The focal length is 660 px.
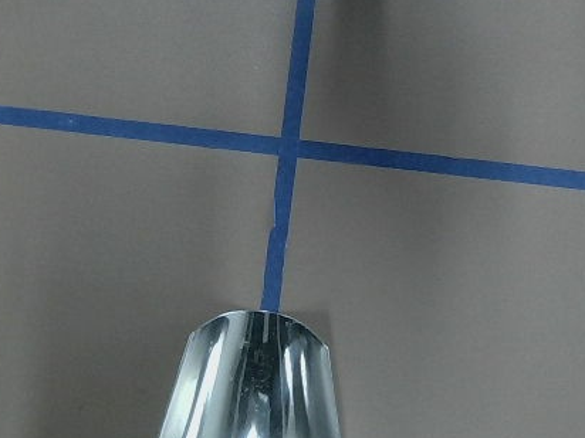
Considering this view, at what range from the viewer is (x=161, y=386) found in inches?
13.76

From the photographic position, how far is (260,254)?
0.354 metres

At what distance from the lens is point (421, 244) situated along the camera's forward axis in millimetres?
356

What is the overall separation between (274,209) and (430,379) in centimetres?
12.4

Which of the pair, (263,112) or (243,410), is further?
(263,112)

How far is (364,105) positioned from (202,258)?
12.2 cm

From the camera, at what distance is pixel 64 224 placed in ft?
1.164

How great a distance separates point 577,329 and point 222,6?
0.860 feet

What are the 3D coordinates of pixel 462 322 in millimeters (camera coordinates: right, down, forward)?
(92, 56, 353)

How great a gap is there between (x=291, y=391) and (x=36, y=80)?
8.53 inches

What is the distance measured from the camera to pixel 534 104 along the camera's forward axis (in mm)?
362

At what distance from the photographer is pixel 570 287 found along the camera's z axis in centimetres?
35.5

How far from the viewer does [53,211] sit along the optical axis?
35.5 centimetres

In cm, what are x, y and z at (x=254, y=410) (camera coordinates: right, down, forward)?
(-1.9, 9.5, 32.5)

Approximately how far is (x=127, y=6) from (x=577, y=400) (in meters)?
0.326

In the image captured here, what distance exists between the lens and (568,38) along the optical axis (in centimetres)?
36.4

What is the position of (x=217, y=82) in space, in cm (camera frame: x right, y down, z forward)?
(-4.1, -7.5, 36.1)

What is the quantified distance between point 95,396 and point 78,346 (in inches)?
1.10

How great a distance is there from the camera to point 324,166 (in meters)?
0.358

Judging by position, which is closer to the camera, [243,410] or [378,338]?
[243,410]
